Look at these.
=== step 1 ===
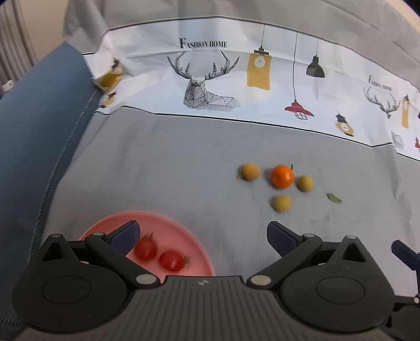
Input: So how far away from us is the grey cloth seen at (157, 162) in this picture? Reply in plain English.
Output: It's 13.0 in away.
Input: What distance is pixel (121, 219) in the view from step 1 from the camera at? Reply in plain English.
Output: Pixel (121, 219) in the view from step 1 sits about 9.7 in away.
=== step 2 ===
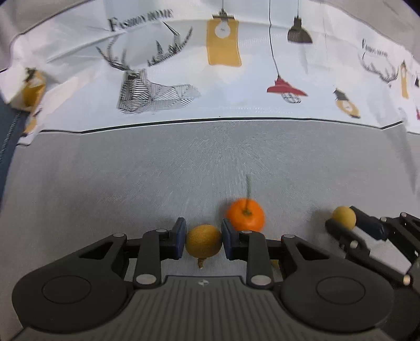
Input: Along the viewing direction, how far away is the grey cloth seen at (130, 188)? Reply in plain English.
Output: Close to 8.2 in.
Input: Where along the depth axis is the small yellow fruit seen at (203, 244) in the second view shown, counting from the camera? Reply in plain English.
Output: I'd say 5.1 in.
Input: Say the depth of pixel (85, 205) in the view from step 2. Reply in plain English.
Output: It's roughly 7.6 in from the lens.
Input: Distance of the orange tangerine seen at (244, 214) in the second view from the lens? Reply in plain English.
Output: Close to 6.9 in.
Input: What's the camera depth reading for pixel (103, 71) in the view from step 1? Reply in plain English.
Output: Roughly 14.1 in.
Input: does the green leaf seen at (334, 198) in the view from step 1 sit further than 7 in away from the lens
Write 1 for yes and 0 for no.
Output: 1
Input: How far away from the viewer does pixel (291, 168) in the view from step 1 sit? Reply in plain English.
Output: Looks like 13.1 in.
